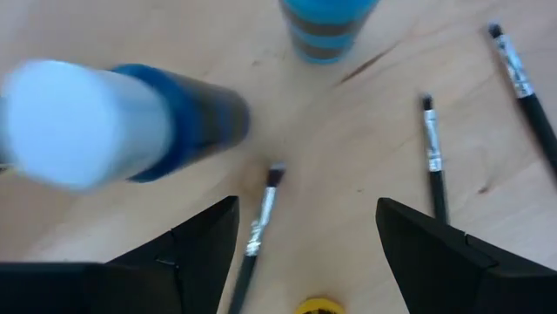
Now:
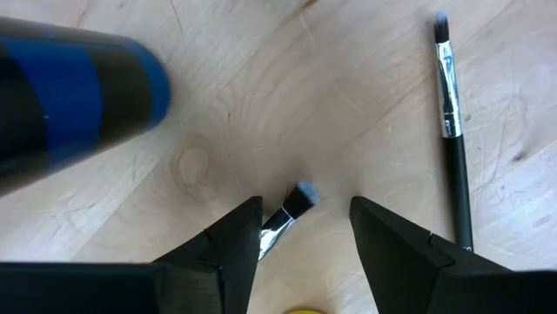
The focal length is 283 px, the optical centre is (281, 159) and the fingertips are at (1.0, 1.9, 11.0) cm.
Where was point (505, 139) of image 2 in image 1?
[473, 177]
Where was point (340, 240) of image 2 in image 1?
[357, 239]
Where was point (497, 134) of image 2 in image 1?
[467, 173]
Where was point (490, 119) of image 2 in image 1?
[460, 163]
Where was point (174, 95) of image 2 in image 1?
[250, 127]
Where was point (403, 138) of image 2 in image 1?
[403, 168]
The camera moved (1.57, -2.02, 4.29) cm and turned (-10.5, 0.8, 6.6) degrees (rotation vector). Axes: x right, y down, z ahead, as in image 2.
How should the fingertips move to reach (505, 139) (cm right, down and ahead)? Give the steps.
Same point in image 1: (473, 177)
Lens distortion: small
Without the rotation = (473, 177) rotated by (10.5, -0.8, -6.6) degrees = (467, 103)
Shift in x = 467 − 505 = -38 px
Pixels from centre = 467 − 281 = 186 px
Depth = (focal length × move right − pixels from centre × move ahead) / shift = (283 × 1.57 − 186 × 4.29) / (-38) = (444.31 − 797.94) / (-38) = -353.63 / (-38) = 9.3 cm
Right of the camera = (x − centre x) × depth / focal length = (505 − 281) × 9.3 / 283 = 7.4 cm
Down from the camera = (y − centre y) × depth / focal length = (139 − 159) × 9.3 / 283 = -0.7 cm
From the fingertips = (right, down, depth) − fingertips = (7.4, -0.7, 9.3) − (1.0, 1.9, 11.0) = (6.4, -2.6, -1.7) cm
Is that point where the fingertips would close? no
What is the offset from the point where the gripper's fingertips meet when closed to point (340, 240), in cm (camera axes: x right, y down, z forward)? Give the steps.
Same point in image 1: (357, 239)
Lens distortion: small
Without the rotation = (357, 239) rotated by (10.5, -0.8, -6.6) degrees = (356, 176)
Shift in y = 176 − 240 = -64 px
Pixels from centre = 176 − 159 = 17 px
Depth = (focal length × move down − pixels from centre × move ahead) / shift = (283 × (-2.02) − 17 × 4.29) / (-64) = (-571.66 − 72.93) / (-64) = -644.59 / (-64) = 10.1 cm
Right of the camera = (x − centre x) × depth / focal length = (340 − 281) × 10.1 / 283 = 2.1 cm
Down from the camera = (y − centre y) × depth / focal length = (240 − 159) × 10.1 / 283 = 2.9 cm
From the fingertips = (right, down, depth) − fingertips = (2.1, 2.9, 10.1) − (1.0, 1.9, 11.0) = (1.1, 1.0, -0.9) cm
Is that point where the fingertips would close? yes
